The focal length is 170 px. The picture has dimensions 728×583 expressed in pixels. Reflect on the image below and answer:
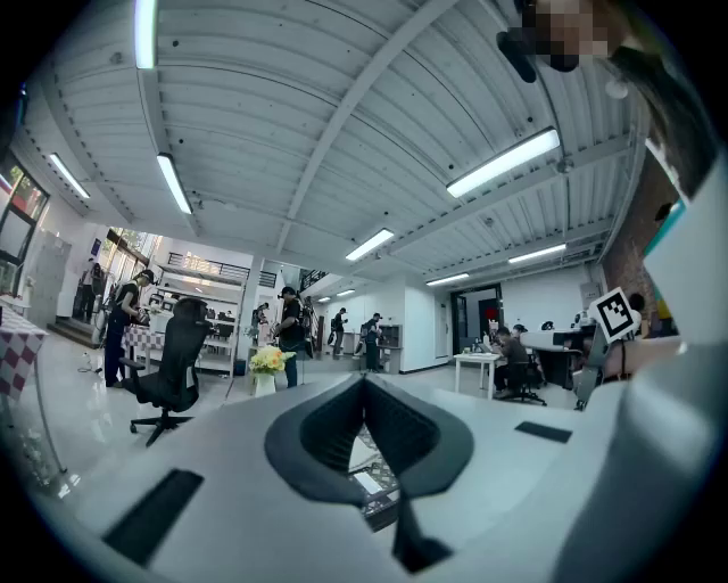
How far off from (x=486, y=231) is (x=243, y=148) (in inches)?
155.39

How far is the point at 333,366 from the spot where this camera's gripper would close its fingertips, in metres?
4.66

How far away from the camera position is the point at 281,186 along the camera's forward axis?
2.03m

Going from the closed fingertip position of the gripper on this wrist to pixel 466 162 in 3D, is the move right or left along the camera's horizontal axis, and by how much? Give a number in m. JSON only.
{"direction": "right", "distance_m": 1.206}

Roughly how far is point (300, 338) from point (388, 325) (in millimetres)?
2939

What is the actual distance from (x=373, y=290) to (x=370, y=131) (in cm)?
466.5

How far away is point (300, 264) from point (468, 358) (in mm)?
3958

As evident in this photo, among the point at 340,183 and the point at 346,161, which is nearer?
the point at 346,161

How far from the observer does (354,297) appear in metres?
6.29

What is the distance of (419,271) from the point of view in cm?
490.4

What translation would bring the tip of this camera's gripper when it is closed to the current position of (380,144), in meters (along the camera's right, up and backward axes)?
(0.192, 1.587, -1.358)

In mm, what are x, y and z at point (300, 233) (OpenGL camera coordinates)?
(-1219, 1133, -3252)

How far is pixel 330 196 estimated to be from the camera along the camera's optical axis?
2259 millimetres

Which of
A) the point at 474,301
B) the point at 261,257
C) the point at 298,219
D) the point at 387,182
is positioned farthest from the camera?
the point at 474,301

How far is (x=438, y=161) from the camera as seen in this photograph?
1579mm

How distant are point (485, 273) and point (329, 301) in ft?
16.24

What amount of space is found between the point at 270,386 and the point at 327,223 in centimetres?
281.6

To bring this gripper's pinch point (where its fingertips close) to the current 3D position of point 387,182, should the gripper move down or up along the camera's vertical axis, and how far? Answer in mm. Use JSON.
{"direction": "up", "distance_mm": 1441}

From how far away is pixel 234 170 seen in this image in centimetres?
165.3

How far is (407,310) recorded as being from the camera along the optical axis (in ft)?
15.11

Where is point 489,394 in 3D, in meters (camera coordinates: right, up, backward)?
(1.645, -1.342, -1.690)

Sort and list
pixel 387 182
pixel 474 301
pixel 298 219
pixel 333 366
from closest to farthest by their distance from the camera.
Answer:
pixel 387 182, pixel 298 219, pixel 333 366, pixel 474 301

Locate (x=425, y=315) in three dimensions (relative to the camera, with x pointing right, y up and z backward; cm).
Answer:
(196.7, -78.8, -499.6)

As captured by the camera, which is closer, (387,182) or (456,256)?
(387,182)

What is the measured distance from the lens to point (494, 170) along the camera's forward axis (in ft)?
3.88

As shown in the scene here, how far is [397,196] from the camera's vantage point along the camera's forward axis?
7.242ft

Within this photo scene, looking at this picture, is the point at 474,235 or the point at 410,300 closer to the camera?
the point at 474,235
